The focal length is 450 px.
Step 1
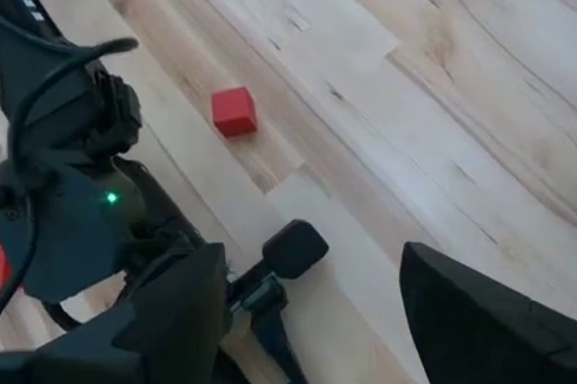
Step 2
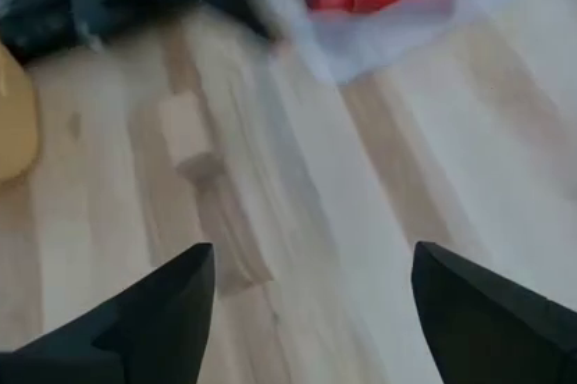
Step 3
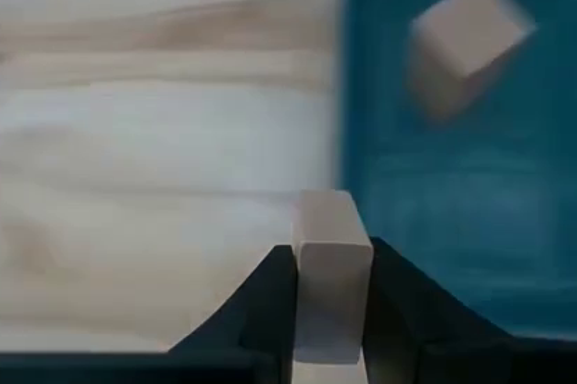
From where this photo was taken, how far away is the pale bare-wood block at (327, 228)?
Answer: about 9.5 centimeters
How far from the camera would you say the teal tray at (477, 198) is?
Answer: about 21.6 centimeters
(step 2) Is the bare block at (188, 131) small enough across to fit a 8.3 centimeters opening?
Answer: yep
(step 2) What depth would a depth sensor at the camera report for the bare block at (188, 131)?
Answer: about 33.3 centimeters
